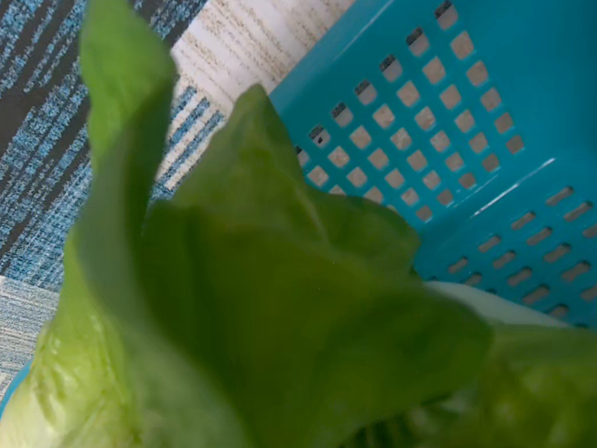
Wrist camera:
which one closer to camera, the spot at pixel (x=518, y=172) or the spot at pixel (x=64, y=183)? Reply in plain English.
Between the spot at pixel (x=518, y=172) and the spot at pixel (x=64, y=183), the one more in the foreground is the spot at pixel (x=518, y=172).
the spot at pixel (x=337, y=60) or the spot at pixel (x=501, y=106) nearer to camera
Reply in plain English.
Between the spot at pixel (x=337, y=60) and the spot at pixel (x=501, y=106), the lens is nearest to the spot at pixel (x=337, y=60).
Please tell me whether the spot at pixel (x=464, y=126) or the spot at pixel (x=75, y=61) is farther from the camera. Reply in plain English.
Seen from the camera, of the spot at pixel (x=464, y=126) and the spot at pixel (x=75, y=61) the further one is the spot at pixel (x=75, y=61).
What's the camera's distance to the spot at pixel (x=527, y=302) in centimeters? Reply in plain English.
The spot at pixel (x=527, y=302) appears at a camera distance of 18.6 centimeters.
